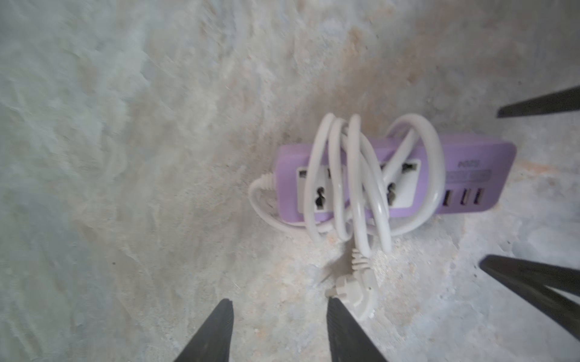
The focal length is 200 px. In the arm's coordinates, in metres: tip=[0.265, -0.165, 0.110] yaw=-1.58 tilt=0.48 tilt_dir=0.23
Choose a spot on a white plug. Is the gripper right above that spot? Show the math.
White plug: at (355, 289)
Spot straight below the gripper: (295, 244)
Error right in the picture ≈ 0.054 m
Error up in the picture ≈ -0.035 m
Picture right, in the arm's axes = (cos(yaw), sin(yaw)) = (cos(-1.58), sin(-1.58)) = (-0.009, -1.000)
Picture up, in the arm's axes = (-sin(yaw), cos(yaw)) = (1.000, -0.009)
Move = error right × picture right + error up × picture up = 0.054 × (-0.009, -1.000) + (-0.035) × (1.000, -0.009) = (-0.035, -0.054) m
Target = tip + move = (0.265, -0.165) + (-0.035, -0.054) = (0.230, -0.219) m
Distance to move = √((-0.035)² + (-0.054)²) = 0.064 m
Lined up (within 0.02 m)? 0.064 ≥ 0.02, so no
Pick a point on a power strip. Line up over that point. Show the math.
Power strip: at (480, 157)
Spot straight below the gripper: (295, 244)
Error right in the picture ≈ 0.120 m
Error up in the picture ≈ 0.068 m
Picture right, in the arm's axes = (cos(yaw), sin(yaw)) = (cos(-1.58), sin(-1.58)) = (-0.009, -1.000)
Picture up, in the arm's axes = (-sin(yaw), cos(yaw)) = (1.000, -0.009)
Move = error right × picture right + error up × picture up = 0.120 × (-0.009, -1.000) + 0.068 × (1.000, -0.009) = (0.067, -0.121) m
Target = tip + move = (0.265, -0.165) + (0.067, -0.121) = (0.332, -0.286) m
Distance to move = √(0.067² + (-0.121)²) = 0.138 m
Lined up already (within 0.02 m)? 0.138 ≥ 0.02, so no
